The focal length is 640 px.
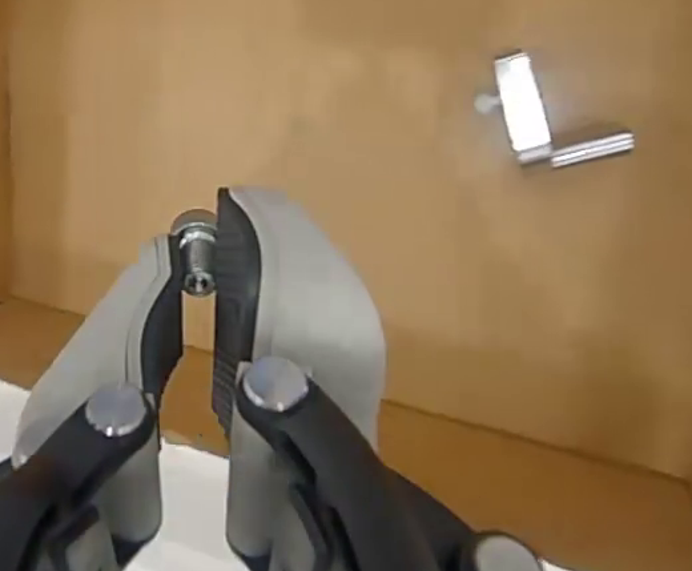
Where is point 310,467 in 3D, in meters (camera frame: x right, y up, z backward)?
(-0.004, -0.022, -0.083)

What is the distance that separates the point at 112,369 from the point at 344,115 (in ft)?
0.584

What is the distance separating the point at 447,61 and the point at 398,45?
0.018 m

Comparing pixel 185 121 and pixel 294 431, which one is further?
pixel 185 121

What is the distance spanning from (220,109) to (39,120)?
0.090 metres

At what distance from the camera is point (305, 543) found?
8.3cm

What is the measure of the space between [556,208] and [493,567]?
18.8 cm

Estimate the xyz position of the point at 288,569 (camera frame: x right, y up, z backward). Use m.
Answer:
(-0.007, -0.037, -0.089)

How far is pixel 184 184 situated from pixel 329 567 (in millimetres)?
212

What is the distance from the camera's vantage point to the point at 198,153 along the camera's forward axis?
0.261 m

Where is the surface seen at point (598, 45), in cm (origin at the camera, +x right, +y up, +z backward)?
(8.4, 8.1, -23.1)

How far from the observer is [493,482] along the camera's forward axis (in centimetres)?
24.6

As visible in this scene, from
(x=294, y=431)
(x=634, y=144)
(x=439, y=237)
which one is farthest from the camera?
(x=439, y=237)

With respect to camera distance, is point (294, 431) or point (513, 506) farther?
point (513, 506)

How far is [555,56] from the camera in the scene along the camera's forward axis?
23.4cm

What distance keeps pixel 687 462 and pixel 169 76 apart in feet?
0.790

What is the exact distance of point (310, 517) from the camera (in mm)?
82

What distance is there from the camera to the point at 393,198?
0.255 meters

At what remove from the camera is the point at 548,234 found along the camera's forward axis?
25.1cm

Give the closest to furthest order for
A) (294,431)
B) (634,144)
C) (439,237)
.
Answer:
(294,431) → (634,144) → (439,237)

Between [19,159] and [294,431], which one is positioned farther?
[19,159]

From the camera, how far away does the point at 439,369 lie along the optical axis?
272 millimetres

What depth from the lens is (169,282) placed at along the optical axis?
0.362 feet
